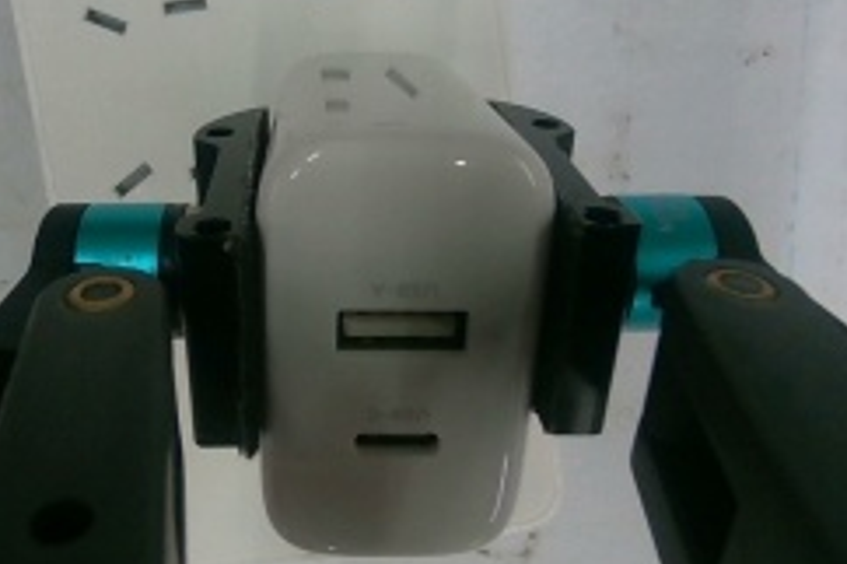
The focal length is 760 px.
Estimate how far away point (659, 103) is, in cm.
16.3
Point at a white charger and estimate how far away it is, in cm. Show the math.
Location: (404, 187)
Edges: (267, 304), (540, 304)
Apparent size = 540 - 267 = 273 px
Actual size ≈ 3.1 cm
Distance from the camera = focal length × actual size / apparent size = 760 × 3.1 / 273 = 8.6 cm
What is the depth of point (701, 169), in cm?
16.5
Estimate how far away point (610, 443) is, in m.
0.171
